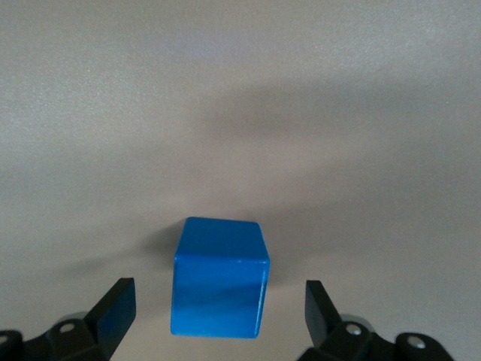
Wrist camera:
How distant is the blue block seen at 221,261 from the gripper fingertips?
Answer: About 24mm.
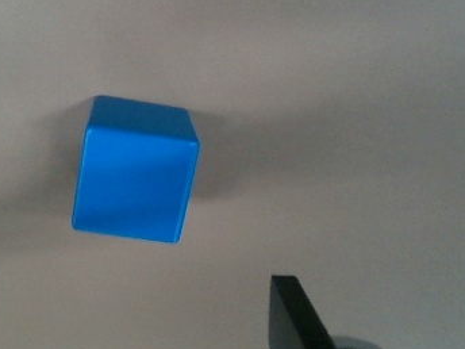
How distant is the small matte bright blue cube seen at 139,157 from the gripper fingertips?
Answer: About 70mm.
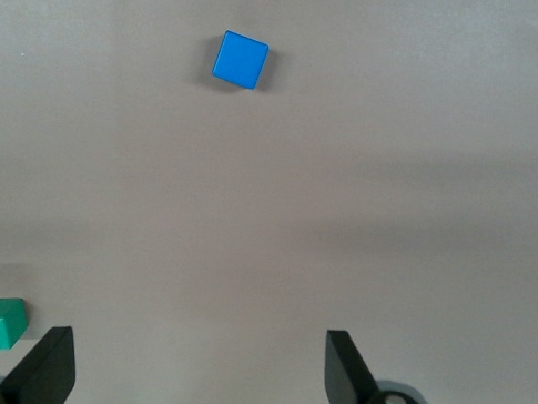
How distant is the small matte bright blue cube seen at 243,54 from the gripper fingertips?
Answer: About 358mm.
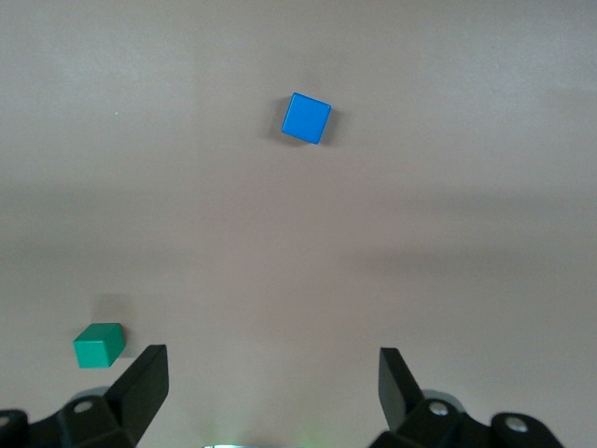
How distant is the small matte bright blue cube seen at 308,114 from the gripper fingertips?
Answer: About 342mm.
